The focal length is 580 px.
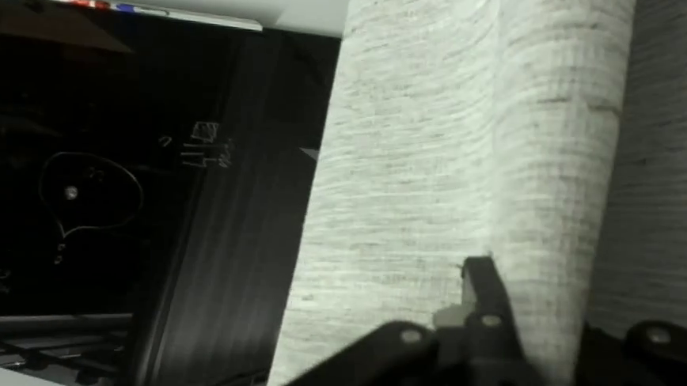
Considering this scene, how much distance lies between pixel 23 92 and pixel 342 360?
197.4cm

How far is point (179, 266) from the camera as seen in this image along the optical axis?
158.5 cm

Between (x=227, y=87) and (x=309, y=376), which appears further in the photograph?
(x=227, y=87)

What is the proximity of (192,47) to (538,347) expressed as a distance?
1.713 meters

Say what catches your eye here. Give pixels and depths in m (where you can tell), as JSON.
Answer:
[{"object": "black board", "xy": [70, 157], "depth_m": 1.717}, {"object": "curtain", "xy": [427, 140]}]

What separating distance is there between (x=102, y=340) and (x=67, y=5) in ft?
3.298

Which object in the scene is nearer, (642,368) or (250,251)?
(642,368)

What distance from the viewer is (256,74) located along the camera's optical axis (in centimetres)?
164.0

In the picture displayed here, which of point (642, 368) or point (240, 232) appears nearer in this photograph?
point (642, 368)

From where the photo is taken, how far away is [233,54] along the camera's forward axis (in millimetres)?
1669

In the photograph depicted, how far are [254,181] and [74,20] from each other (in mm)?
775

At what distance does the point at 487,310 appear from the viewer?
128mm

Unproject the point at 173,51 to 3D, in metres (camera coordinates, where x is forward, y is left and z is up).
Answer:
(1.717, 0.482, 0.402)

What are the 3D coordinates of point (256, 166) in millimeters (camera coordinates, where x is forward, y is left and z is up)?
(1595, 233, 71)

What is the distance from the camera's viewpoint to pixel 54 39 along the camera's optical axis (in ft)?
5.985

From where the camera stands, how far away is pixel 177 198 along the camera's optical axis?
1.625m

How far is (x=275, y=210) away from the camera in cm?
156.4

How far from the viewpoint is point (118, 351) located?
1.562 meters
